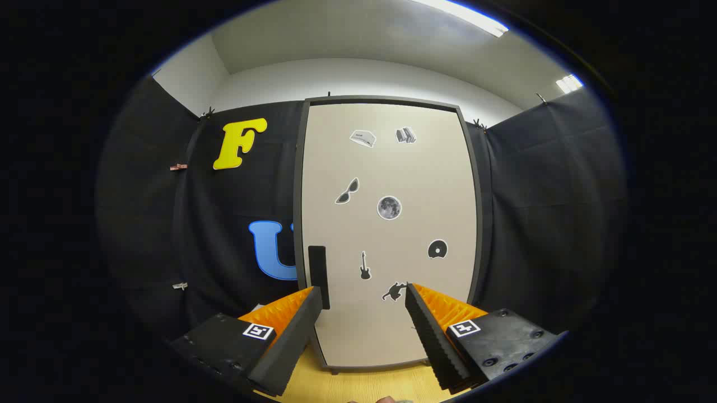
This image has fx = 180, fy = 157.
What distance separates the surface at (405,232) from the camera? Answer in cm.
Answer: Roughly 31.1 cm.
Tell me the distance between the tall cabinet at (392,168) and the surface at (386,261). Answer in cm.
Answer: Roughly 18.9 cm.
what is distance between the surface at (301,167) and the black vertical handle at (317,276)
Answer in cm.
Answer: Roughly 22.7 cm.
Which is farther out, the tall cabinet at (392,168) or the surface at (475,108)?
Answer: The surface at (475,108).
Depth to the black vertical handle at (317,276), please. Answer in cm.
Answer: Roughly 29.9 cm.
